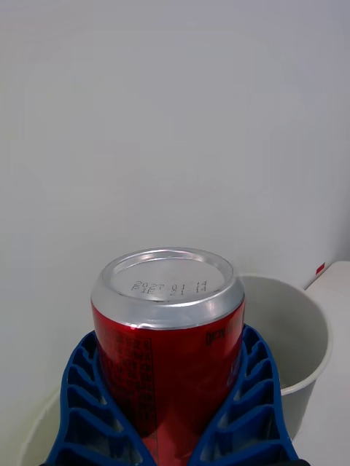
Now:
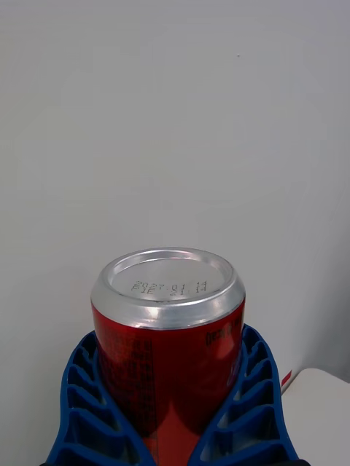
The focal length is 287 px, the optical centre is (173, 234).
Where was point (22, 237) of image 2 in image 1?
[170, 179]
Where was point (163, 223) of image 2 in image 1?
[231, 162]
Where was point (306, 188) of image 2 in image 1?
[330, 120]
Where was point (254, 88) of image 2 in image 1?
[284, 60]
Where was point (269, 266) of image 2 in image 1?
[301, 182]
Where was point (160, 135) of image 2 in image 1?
[227, 111]
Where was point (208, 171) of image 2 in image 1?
[255, 126]
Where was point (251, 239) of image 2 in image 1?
[286, 165]
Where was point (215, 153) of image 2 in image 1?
[259, 113]
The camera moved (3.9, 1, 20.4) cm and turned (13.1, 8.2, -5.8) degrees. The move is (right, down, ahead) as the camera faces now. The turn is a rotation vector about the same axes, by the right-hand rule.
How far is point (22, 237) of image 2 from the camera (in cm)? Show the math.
In image 1: (170, 179)
Lens distortion: small
Corrected for the turn = (170, 179) rotated by (-13.1, -8.2, 5.8) degrees = (131, 243)
Shift in x = 131 - 22 = 109 px
Pixels from centre = 131 - 173 = -42 px
Depth = (focal length × move right - pixels from centre × move ahead) / shift = (287 × 3.9 - (-42) × 20.4) / 109 = (1119.3 - (-856.8)) / 109 = 1976.1 / 109 = 18.1 cm
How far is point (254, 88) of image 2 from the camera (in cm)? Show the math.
In image 1: (284, 60)
Lens distortion: small
Corrected for the turn = (284, 60) rotated by (-13.1, -8.2, 5.8) degrees = (242, 153)
Shift in y = 153 - 88 = 65 px
Pixels from centre = 153 - 234 = -81 px
Depth = (focal length × move down - pixels from centre × move ahead) / shift = (287 × 1 - (-81) × 20.4) / 65 = (287 - (-1652.4)) / 65 = 1939.4 / 65 = 29.8 cm
